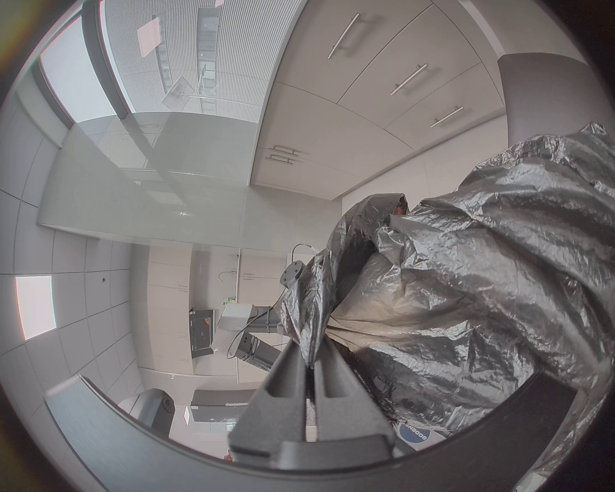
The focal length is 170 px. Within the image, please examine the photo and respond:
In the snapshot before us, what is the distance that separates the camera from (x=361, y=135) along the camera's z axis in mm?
601

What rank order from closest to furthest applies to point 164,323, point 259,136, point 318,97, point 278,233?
1. point 318,97
2. point 259,136
3. point 278,233
4. point 164,323

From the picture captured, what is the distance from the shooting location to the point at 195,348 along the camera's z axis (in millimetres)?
2235

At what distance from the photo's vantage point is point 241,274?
241.4 cm

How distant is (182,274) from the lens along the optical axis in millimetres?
2226

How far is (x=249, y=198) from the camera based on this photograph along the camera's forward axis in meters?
1.084

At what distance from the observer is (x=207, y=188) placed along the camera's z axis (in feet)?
3.182

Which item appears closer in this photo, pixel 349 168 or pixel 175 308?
pixel 349 168

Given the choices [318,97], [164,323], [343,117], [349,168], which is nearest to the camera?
[318,97]

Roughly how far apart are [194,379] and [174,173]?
342.9 cm

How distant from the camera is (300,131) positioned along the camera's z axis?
61.4cm

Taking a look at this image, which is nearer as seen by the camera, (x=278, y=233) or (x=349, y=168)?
(x=349, y=168)

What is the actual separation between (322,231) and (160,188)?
122.1 centimetres

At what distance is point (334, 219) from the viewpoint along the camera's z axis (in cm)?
135.1

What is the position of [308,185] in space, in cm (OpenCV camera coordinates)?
(0.1, -42.1, 111.0)

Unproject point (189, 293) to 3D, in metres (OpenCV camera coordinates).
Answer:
(-1.916, 0.756, 2.273)

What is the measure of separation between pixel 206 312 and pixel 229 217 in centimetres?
230.4

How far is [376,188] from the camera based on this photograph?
102.4cm

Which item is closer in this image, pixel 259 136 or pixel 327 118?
pixel 327 118

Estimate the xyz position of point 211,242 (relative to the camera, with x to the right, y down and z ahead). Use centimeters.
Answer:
(-61.6, -2.6, 96.1)

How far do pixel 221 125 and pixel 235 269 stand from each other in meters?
2.273

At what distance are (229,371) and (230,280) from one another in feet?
5.888

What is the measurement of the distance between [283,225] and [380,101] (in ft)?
3.039
